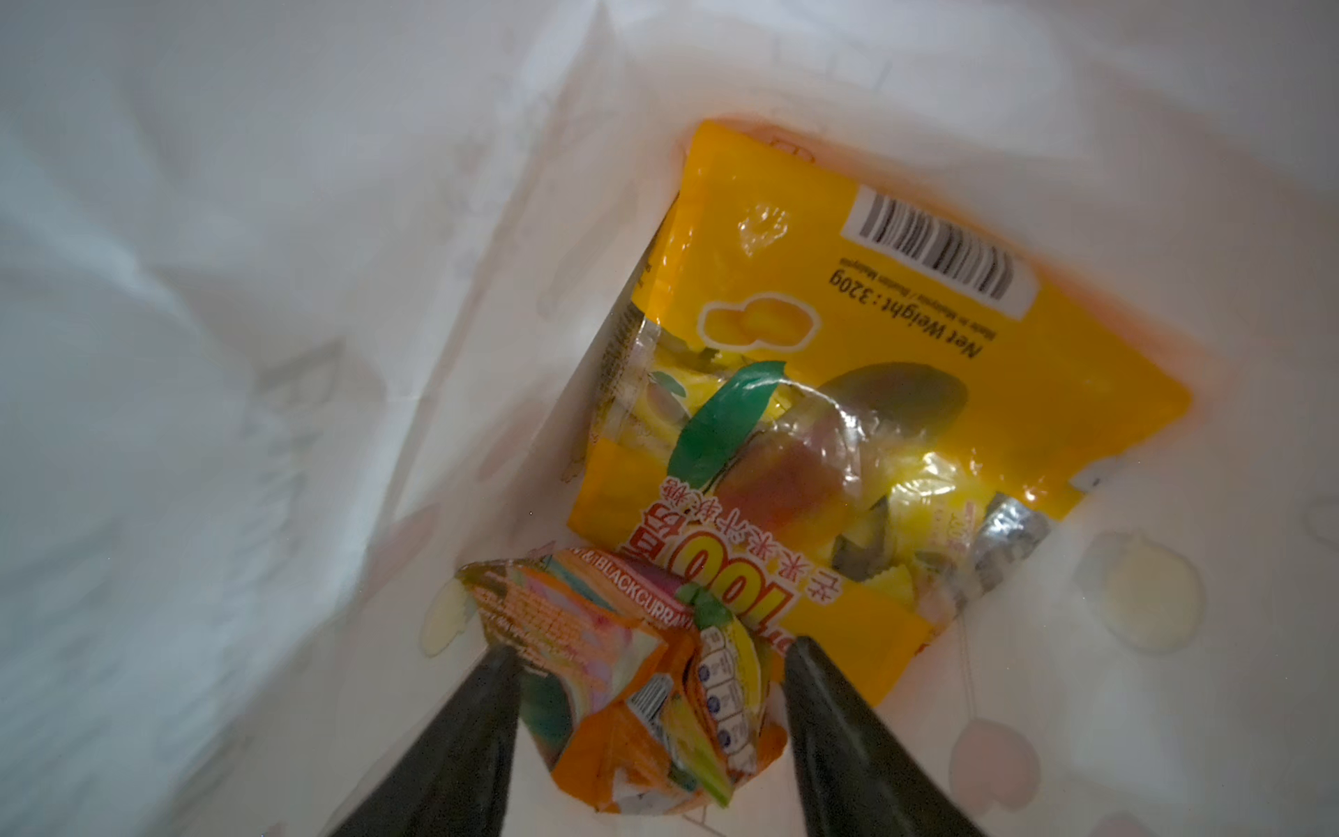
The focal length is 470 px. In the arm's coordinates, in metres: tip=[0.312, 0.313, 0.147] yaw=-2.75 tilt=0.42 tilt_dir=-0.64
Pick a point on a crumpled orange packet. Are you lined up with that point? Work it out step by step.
Crumpled orange packet: at (630, 724)
Going straight down, the gripper lands at: (694, 516)
Offset right in the image ~ -0.019 m
Offset up in the image ~ -0.065 m
Image right, in the arm's axes = (cos(yaw), sin(yaw)) = (cos(-2.75), sin(-2.75)) = (-0.924, -0.382)
Image up, in the arm's axes = (-sin(yaw), cos(yaw)) = (0.382, -0.924)
Move = offset right * image right + offset up * image up = -0.019 * (-0.924, -0.382) + (-0.065) * (0.382, -0.924) = (-0.007, 0.067) m
Target = tip + move = (0.312, 0.313) + (-0.007, 0.067) = (0.305, 0.380) m
Distance to move = sqrt((-0.007)**2 + 0.067**2) = 0.067 m
Lined up (within 0.02 m)? 0.067 >= 0.02, so no
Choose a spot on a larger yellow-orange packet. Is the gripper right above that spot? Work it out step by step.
Larger yellow-orange packet: at (834, 348)
Going straight down, the gripper lands at: (694, 516)
Offset right in the image ~ 0.044 m
Offset up in the image ~ 0.059 m
Image right, in the arm's axes = (cos(yaw), sin(yaw)) = (cos(-2.75), sin(-2.75)) = (-0.924, -0.382)
Image up, in the arm's axes = (-sin(yaw), cos(yaw)) = (0.382, -0.924)
Move = offset right * image right + offset up * image up = 0.044 * (-0.924, -0.382) + 0.059 * (0.382, -0.924) = (-0.018, -0.071) m
Target = tip + move = (0.312, 0.313) + (-0.018, -0.071) = (0.294, 0.242) m
Distance to move = sqrt((-0.018)**2 + (-0.071)**2) = 0.073 m
Lined up (within 0.02 m)? 0.073 >= 0.02, so no
